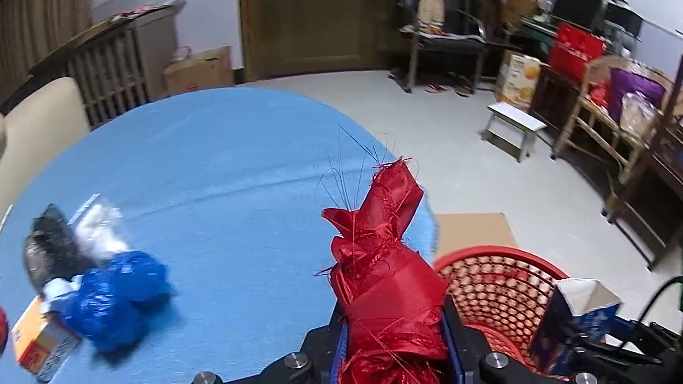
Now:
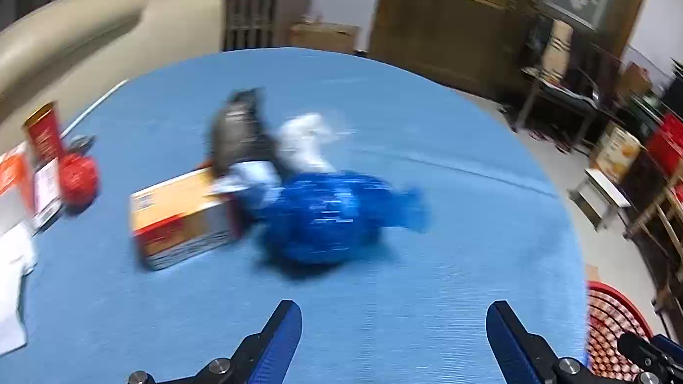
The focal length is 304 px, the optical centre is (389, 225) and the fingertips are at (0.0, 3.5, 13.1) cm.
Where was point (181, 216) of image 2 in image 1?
[34, 341]
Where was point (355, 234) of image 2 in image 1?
[128, 314]
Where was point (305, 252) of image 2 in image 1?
[101, 344]
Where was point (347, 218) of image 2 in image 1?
[108, 307]
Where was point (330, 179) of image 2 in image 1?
[97, 274]
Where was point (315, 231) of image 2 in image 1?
[89, 328]
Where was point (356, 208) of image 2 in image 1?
[113, 295]
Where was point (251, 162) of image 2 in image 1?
[51, 281]
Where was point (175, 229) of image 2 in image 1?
[37, 350]
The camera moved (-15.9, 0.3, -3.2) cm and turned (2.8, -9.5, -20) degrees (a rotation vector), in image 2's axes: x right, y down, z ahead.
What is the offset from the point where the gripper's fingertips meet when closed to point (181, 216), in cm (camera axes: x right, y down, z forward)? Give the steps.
In image 1: (34, 341)
Lens distortion: too large to triangulate
Depth by eye ~ 18.0 cm
Right of the camera ~ -14.9 cm
Down from the camera ~ -0.6 cm
Offset = (right, down, depth) - fingertips = (-14.9, -0.6, 18.0) - (0.0, 3.5, 13.1) = (-14.9, -4.1, 4.9) cm
Between the fingers? no
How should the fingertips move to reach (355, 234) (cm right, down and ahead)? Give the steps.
In image 1: (128, 314)
Lens distortion: too large to triangulate
Depth by eye ~ 21.3 cm
Right of the camera = (x - centre x) * depth / focal length = (355 - 389) * 21.3 / 304 = -2.4 cm
Down from the camera = (y - centre y) * depth / focal length = (234 - 225) * 21.3 / 304 = 0.6 cm
Offset = (right, down, depth) - fingertips = (-2.4, 0.6, 21.3) - (0.0, 3.5, 13.1) = (-2.4, -2.9, 8.2) cm
Between the fingers? no
